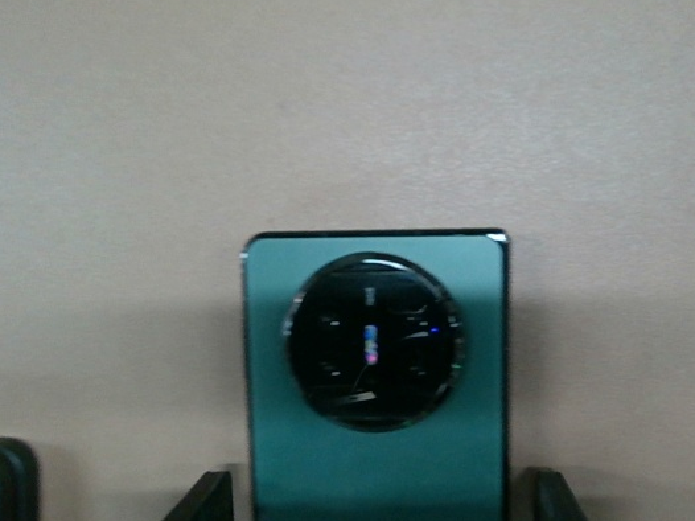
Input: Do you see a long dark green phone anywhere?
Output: Yes
